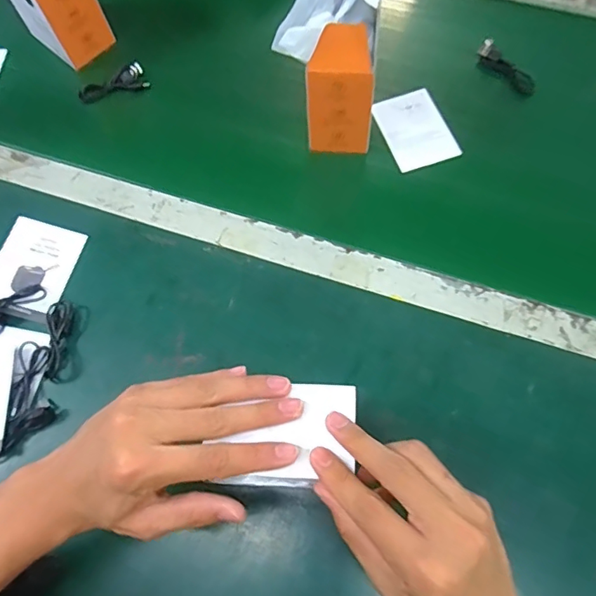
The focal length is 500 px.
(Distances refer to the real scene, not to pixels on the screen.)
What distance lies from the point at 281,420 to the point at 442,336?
0.211 meters

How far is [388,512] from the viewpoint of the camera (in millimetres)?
270

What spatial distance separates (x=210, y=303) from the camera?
0.477 metres

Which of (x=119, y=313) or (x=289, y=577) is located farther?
(x=119, y=313)

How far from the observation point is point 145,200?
0.524m

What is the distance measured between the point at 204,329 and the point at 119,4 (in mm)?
496

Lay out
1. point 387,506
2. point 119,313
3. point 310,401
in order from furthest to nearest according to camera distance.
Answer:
point 119,313 → point 310,401 → point 387,506

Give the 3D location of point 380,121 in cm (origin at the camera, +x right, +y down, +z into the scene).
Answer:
(9.3, -19.8, 56.0)

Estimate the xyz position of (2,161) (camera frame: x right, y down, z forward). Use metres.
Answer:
(-0.321, -0.148, 0.553)

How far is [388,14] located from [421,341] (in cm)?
42.1

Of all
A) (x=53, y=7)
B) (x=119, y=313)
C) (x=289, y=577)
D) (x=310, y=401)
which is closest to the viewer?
(x=310, y=401)

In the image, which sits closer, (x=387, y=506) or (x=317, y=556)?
(x=387, y=506)

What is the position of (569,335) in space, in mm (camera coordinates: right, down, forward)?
(249, 34, 447)

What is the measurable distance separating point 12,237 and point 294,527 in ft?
1.266

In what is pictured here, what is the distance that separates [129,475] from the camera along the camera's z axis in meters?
0.280

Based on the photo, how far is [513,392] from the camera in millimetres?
433

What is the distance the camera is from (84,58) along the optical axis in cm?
61.1

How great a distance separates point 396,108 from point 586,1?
0.919 ft

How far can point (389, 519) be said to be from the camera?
26.7 centimetres

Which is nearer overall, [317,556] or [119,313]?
[317,556]

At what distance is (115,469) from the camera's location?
0.924ft

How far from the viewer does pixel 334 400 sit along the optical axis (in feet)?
1.057

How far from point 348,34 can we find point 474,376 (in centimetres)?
31.9
